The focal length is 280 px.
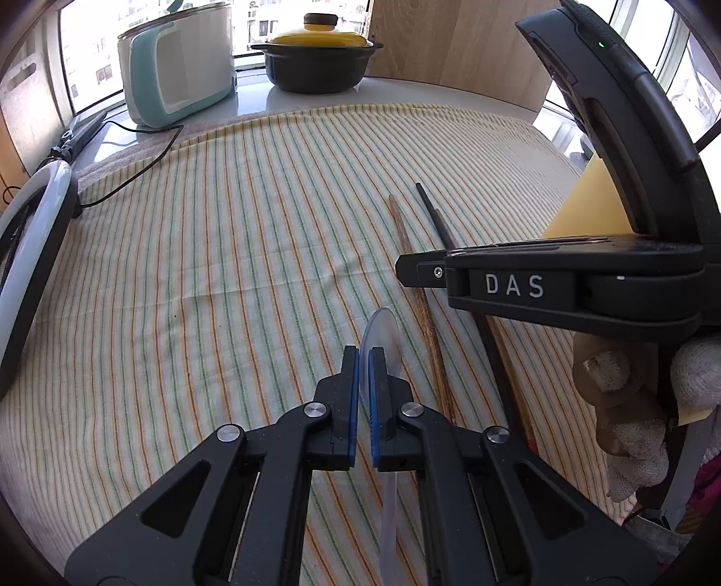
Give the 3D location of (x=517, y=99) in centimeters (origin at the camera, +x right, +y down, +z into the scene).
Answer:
(40.7, -48.4, 52.2)

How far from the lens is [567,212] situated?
16.8 centimetres

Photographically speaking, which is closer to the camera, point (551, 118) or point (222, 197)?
point (222, 197)

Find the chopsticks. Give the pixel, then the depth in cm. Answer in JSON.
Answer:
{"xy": [401, 227], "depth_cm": 19.4}

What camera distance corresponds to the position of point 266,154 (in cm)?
22.0

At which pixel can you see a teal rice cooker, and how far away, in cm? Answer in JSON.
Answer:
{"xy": [176, 80], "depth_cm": 19.8}

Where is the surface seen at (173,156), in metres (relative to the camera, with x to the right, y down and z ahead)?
(-0.178, -0.123, 0.200)

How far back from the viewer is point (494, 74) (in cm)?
44.8

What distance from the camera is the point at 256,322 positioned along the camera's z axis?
0.463 ft

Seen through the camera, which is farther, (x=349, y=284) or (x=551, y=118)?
(x=551, y=118)

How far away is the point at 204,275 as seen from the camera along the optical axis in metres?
0.15

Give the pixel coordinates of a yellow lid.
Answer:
(318, 38)

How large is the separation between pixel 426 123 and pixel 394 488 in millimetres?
365

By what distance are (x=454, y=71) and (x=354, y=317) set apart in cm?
57.4

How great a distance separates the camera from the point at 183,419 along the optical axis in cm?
10.5

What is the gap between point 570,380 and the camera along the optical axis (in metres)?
0.15

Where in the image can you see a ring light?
(31, 252)

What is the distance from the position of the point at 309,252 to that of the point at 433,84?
0.51 metres

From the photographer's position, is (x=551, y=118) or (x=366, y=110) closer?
(x=366, y=110)

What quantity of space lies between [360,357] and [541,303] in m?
0.08

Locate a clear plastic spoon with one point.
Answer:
(381, 333)

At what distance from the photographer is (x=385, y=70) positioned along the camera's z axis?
0.40m
